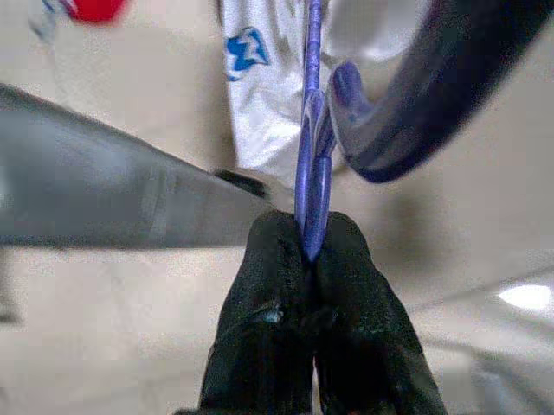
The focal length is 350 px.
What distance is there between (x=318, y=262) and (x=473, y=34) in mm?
48

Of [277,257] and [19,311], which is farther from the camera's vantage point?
[19,311]

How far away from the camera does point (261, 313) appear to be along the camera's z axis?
2.34 inches

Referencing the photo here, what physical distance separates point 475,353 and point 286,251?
2.621 feet

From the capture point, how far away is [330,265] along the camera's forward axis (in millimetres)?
71

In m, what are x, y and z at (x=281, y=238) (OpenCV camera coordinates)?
(0.001, 0.006, 0.074)

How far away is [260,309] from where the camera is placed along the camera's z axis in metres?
0.060

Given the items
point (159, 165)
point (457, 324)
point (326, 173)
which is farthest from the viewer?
point (457, 324)

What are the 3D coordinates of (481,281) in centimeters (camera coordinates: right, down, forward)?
(42.0, 14.8, 70.6)

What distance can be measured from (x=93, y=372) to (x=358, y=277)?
0.950 meters

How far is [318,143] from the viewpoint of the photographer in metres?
0.074

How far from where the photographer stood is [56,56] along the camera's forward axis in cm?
83.3

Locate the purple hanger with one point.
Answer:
(309, 165)

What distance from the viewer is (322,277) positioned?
0.071 metres

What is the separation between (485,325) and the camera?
0.702 metres

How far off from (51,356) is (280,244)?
99.8 cm

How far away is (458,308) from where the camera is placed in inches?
27.97

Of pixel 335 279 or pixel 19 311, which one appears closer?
pixel 335 279
